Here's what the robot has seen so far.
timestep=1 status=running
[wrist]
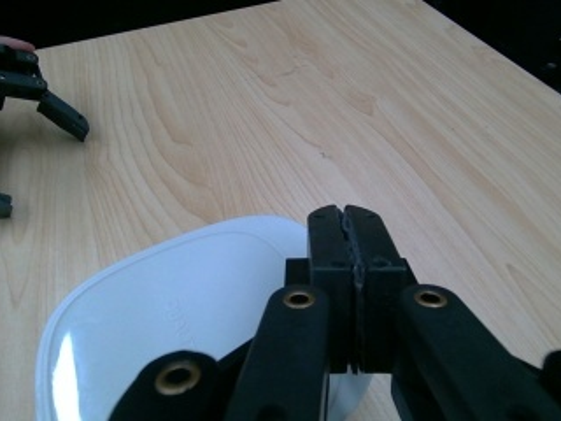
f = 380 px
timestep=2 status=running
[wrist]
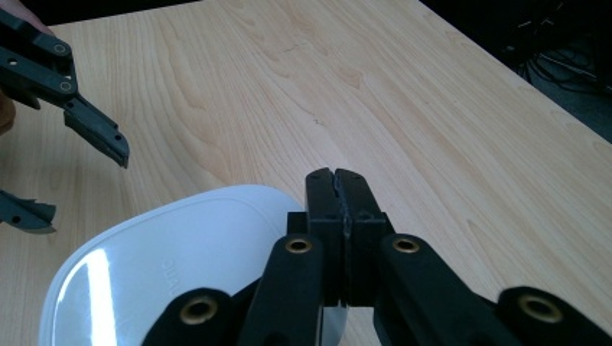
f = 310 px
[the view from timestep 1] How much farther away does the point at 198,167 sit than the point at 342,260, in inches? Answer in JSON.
{"answer_in": 9.1}

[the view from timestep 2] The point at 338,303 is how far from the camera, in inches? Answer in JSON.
{"answer_in": 3.2}

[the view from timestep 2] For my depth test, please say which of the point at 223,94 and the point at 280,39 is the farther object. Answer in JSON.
{"answer": "point at 280,39"}

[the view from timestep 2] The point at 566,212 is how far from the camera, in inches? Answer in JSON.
{"answer_in": 10.0}

